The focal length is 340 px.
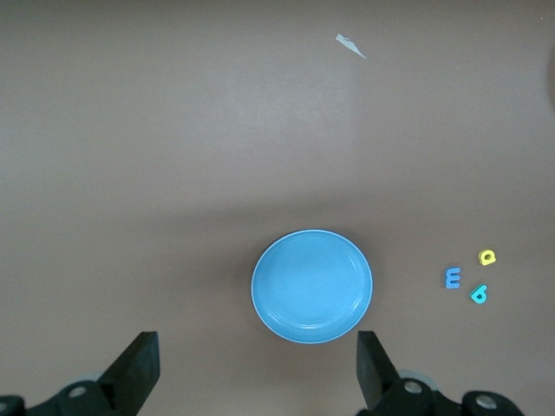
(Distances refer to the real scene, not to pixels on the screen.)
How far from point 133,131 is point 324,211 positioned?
32.5cm

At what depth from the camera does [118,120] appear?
513mm

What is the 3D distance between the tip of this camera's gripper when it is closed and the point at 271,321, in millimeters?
416

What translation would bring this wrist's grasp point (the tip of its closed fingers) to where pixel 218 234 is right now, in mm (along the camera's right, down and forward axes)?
(-90, -25, 386)

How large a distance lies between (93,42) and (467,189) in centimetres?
62.7

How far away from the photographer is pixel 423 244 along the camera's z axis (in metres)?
0.56

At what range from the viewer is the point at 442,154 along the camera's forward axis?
540mm

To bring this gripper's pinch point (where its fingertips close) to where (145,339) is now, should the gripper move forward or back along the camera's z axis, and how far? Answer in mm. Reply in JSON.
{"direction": "back", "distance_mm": 24}

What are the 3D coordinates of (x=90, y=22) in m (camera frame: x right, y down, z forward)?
(-0.277, -0.278, 0.487)

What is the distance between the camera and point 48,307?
561 millimetres

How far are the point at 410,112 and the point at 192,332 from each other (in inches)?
20.22

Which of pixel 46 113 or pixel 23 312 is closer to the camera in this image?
pixel 46 113

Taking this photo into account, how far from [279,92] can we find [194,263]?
0.31m

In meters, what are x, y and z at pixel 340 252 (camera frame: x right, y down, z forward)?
(0.099, 0.067, 0.555)

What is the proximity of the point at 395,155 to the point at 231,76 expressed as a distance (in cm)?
28.6

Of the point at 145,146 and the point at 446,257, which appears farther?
the point at 446,257

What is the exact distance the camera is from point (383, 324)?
588mm

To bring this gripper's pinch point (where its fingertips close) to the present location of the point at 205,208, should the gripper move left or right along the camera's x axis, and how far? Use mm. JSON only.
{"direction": "left", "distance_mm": 111}

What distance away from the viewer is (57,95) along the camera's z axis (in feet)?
1.65

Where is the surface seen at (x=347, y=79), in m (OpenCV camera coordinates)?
(0.103, -0.204, 0.515)

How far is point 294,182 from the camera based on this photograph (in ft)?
1.77

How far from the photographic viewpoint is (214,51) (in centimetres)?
50.1

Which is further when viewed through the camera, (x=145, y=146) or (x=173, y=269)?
(x=173, y=269)

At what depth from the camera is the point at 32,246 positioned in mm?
543

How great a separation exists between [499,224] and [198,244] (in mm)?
508
